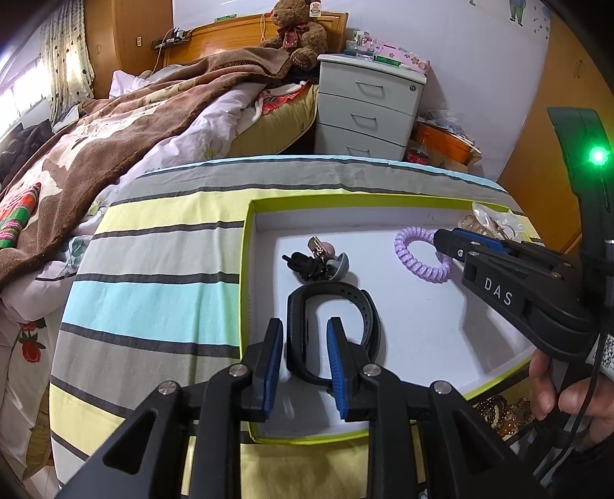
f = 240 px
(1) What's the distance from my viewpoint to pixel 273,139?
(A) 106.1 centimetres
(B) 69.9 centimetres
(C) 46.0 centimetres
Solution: B
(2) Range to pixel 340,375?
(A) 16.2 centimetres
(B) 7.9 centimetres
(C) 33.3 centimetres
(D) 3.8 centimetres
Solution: B
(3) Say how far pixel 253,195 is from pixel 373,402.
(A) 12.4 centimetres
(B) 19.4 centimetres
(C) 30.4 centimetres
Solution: B
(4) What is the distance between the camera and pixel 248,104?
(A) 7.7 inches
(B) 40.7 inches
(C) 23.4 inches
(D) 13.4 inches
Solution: C
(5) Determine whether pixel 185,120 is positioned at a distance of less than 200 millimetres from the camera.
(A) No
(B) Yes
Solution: A
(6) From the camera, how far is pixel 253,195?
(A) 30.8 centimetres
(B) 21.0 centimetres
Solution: B
